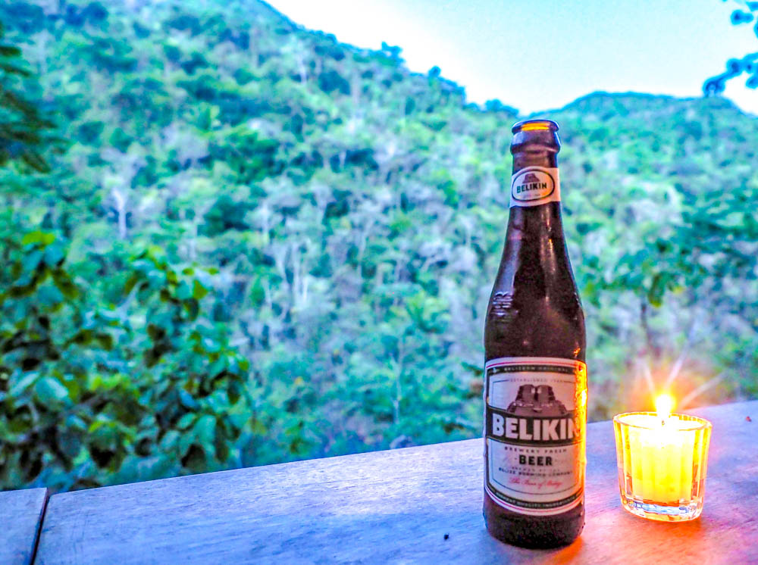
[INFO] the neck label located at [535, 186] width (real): 27 millimeters
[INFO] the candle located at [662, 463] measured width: 51 millimeters
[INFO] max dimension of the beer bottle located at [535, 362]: 228 millimeters
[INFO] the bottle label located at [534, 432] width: 52 millimeters
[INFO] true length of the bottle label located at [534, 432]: 82 millimeters
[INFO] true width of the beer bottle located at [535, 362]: 52 millimeters
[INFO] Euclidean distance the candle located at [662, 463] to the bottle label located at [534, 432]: 93 millimeters
